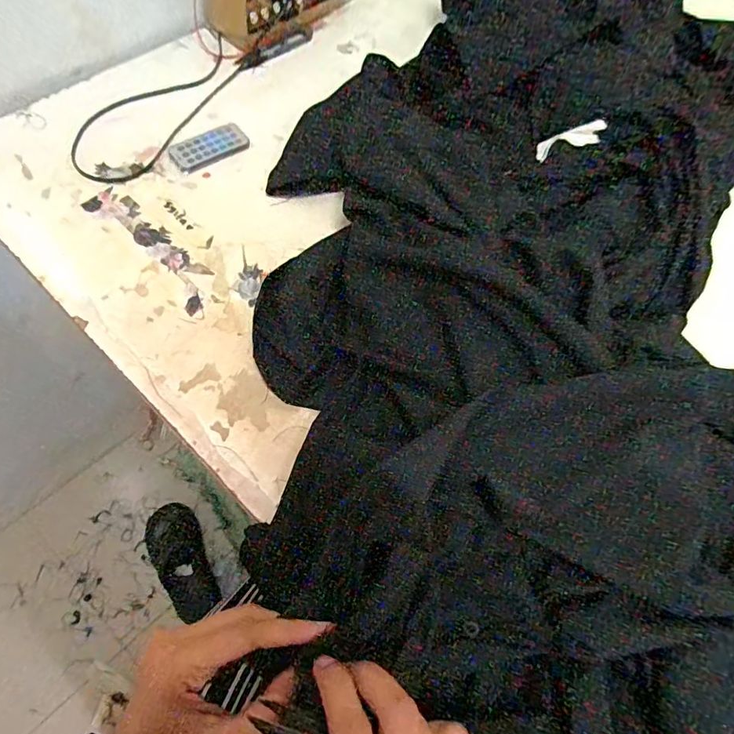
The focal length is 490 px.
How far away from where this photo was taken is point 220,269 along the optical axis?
48.2cm

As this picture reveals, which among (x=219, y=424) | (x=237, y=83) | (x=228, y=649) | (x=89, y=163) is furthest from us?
(x=237, y=83)

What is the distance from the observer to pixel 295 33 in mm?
663

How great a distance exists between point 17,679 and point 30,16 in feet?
3.60

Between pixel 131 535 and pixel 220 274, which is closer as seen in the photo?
pixel 220 274

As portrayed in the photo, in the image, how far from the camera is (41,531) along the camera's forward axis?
38.57 inches

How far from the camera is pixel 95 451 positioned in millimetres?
1042

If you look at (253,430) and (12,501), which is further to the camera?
(12,501)

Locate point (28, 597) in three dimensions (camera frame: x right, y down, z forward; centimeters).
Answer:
(-71.2, 48.6, 90.3)

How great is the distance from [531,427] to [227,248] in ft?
1.09

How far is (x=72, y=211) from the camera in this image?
49.2 cm

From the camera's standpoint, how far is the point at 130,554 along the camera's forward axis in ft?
3.20

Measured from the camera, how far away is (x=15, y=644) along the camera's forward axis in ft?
2.86

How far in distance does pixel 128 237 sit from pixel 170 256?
0.05 metres

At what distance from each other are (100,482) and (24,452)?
0.573ft

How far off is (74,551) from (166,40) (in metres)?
0.95

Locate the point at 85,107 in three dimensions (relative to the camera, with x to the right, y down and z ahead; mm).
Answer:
(-321, -288, 562)

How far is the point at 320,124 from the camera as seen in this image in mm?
556

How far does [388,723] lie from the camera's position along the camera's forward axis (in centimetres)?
21.3

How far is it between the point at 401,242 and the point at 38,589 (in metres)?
1.03

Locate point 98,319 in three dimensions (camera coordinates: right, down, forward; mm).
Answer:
(-250, -41, 435)

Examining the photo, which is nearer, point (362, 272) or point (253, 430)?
point (253, 430)

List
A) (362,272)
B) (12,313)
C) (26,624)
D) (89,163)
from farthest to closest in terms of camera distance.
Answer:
(26,624) > (12,313) > (89,163) > (362,272)
